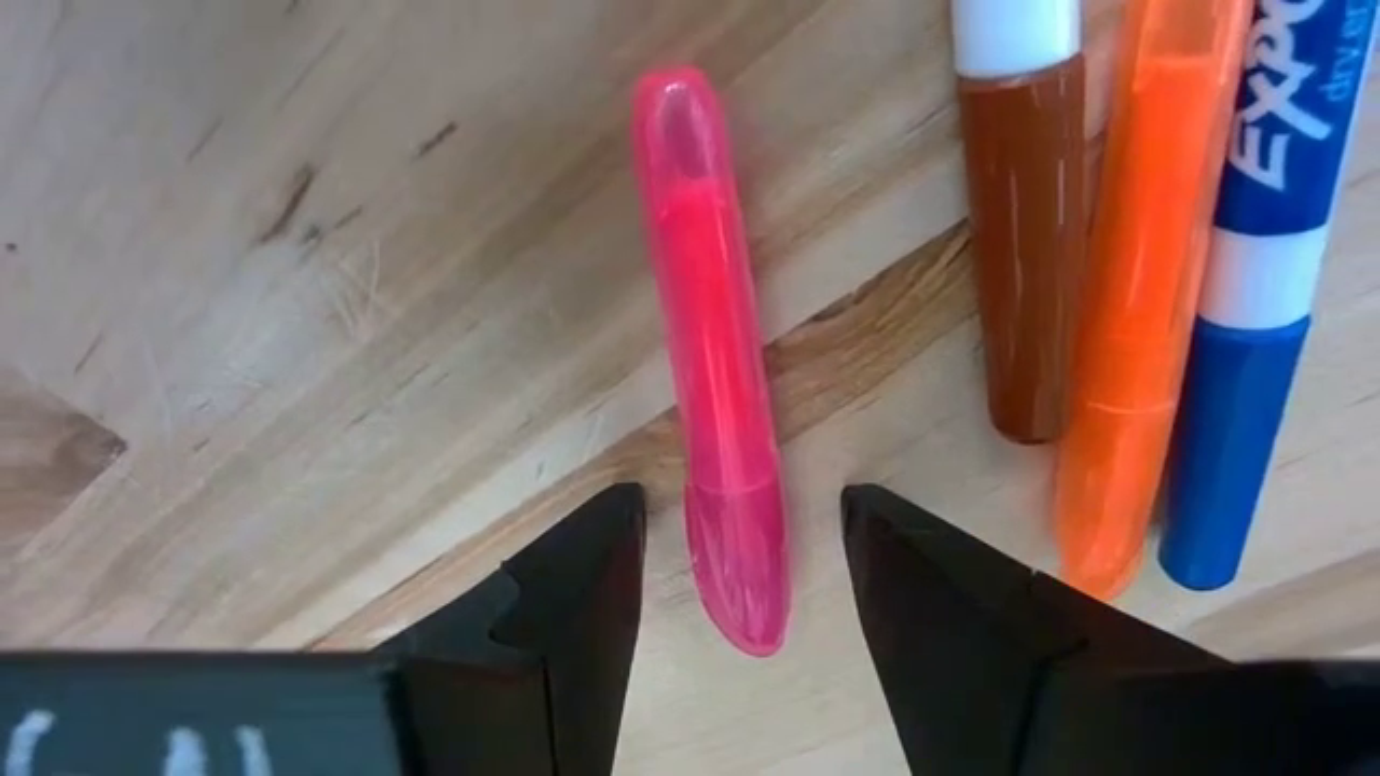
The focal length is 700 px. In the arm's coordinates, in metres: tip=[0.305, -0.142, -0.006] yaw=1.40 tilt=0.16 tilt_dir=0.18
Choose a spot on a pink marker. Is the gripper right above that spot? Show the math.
Pink marker: pixel (736, 503)
Spot straight below the gripper: (760, 517)
Offset right in the image ≈ -0.005 m
Offset up in the image ≈ 0.012 m
Image right, in the arm's axes = (cos(yaw), sin(yaw)) = (cos(1.40), sin(1.40)) = (0.170, 0.985)
Image up, in the arm's axes = (-sin(yaw), cos(yaw)) = (-0.985, 0.170)
Move = offset right × image right + offset up × image up = -0.005 × (0.170, 0.985) + 0.012 × (-0.985, 0.170) = (-0.013, -0.003) m
New position = tip + move = (0.305, -0.142) + (-0.013, -0.003) = (0.292, -0.145) m
Length of the move = √((-0.013)² + (-0.003)²) = 0.013 m
Lined up (within 0.02 m)? 0.013 < 0.02, so yes
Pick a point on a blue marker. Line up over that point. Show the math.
Blue marker: pixel (1219, 391)
Spot straight below the gripper: (760, 517)
Offset right in the image ≈ 0.052 m
Offset up in the image ≈ 0.029 m
Image right, in the arm's axes = (cos(yaw), sin(yaw)) = (cos(1.40), sin(1.40)) = (0.170, 0.985)
Image up, in the arm's axes = (-sin(yaw), cos(yaw)) = (-0.985, 0.170)
Move = offset right × image right + offset up × image up = 0.052 × (0.170, 0.985) + 0.029 × (-0.985, 0.170) = (-0.020, 0.056) m
New position = tip + move = (0.305, -0.142) + (-0.020, 0.056) = (0.285, -0.086) m
Length of the move = √((-0.020)² + 0.056²) = 0.059 m
Lined up already (within 0.02 m)? 0.059 ≥ 0.02, so no
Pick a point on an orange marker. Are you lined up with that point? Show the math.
Orange marker: pixel (1187, 33)
Spot straight below the gripper: (760, 517)
Offset right in the image ≈ 0.036 m
Offset up in the image ≈ 0.067 m
Image right, in the arm's axes = (cos(yaw), sin(yaw)) = (cos(1.40), sin(1.40)) = (0.170, 0.985)
Image up, in the arm's axes = (-sin(yaw), cos(yaw)) = (-0.985, 0.170)
Move = offset right × image right + offset up × image up = 0.036 × (0.170, 0.985) + 0.067 × (-0.985, 0.170) = (-0.060, 0.047) m
New position = tip + move = (0.305, -0.142) + (-0.060, 0.047) = (0.245, -0.095) m
Length of the move = √((-0.060)² + 0.047²) = 0.076 m
Lined up (within 0.02 m)? 0.076 ≥ 0.02, so no
